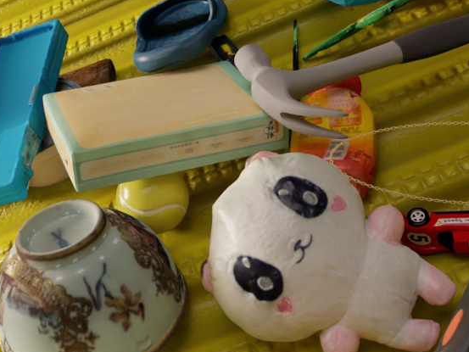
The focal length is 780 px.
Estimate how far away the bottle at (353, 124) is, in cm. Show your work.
Edge pixels: (357, 76), (358, 179)
True span ~ 9.0 cm
Apparent span = sqrt((358 - 357)**2 + (179 - 76)**2) = 103 px
Distance from the camera = focal length * true span / apparent span = 780 * 9.0 / 103 = 68.2 cm
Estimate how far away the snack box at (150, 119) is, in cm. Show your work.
Edge pixels: (54, 145), (257, 103)
True span ~ 19.0 cm
Apparent span = sqrt((257 - 54)**2 + (145 - 103)**2) = 207 px
Distance from the camera = focal length * true span / apparent span = 780 * 19.0 / 207 = 71.6 cm
